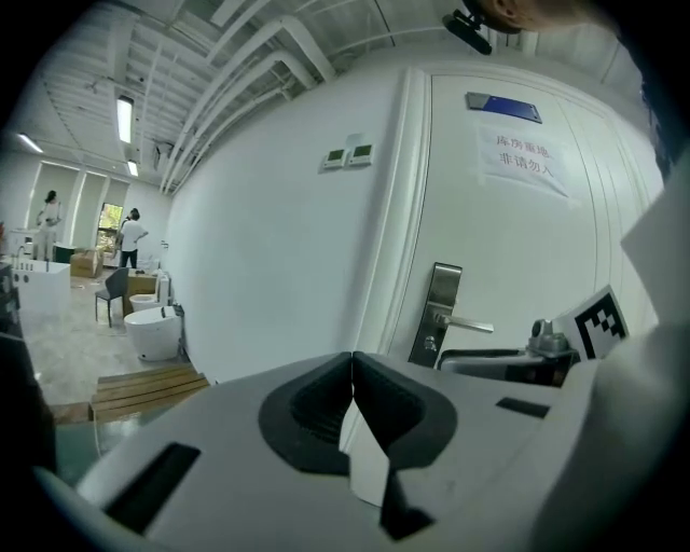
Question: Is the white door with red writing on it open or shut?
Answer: The door is shut.

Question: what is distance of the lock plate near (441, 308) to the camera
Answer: It's roughly 36.5 cm from the lens.

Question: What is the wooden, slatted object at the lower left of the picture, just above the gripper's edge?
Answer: A slatted wooden surface

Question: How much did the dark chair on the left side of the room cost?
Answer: I can't tell the chair's price from the photo.

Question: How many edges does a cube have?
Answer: A cube has twelve edges.

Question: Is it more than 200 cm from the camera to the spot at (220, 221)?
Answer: No

